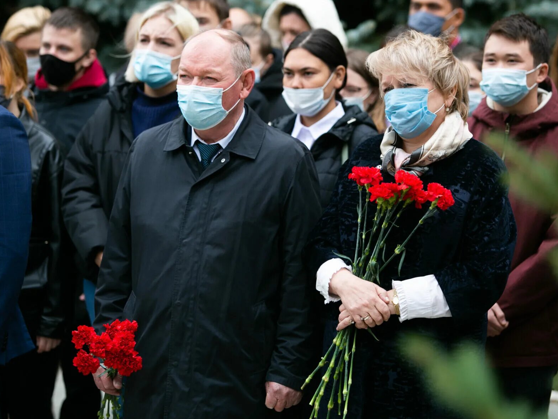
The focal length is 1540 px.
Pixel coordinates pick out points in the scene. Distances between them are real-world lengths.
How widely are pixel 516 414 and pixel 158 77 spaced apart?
739cm

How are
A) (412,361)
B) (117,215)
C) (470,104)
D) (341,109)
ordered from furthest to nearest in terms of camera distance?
(470,104) → (341,109) → (117,215) → (412,361)

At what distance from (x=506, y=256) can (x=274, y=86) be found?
538 centimetres

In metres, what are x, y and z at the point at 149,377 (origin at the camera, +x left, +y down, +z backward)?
(0.58, 0.75, -6.87)

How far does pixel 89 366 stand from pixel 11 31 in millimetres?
6723

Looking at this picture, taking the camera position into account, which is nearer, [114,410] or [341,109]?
[114,410]

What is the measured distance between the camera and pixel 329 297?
6575mm

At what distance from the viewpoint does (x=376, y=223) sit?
625 cm

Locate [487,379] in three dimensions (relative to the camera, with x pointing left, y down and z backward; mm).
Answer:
(-304, 248, -2255)

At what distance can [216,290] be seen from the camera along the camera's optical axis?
6.73 m

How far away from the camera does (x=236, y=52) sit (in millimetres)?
7287

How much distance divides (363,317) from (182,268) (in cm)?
98

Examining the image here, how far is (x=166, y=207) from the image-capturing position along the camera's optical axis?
6.97 m

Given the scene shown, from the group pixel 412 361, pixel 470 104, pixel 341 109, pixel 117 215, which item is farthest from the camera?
pixel 470 104

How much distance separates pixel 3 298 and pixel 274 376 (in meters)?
1.52

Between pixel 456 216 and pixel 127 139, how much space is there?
338 centimetres

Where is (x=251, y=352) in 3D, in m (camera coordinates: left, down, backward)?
(0.12, 0.63, -6.84)

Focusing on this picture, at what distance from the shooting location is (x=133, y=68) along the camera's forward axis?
958 centimetres

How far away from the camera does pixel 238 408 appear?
6.72m

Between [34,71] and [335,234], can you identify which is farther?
[34,71]

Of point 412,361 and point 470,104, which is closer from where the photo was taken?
point 412,361

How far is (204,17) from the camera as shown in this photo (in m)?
12.1

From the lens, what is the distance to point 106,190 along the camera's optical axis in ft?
30.4
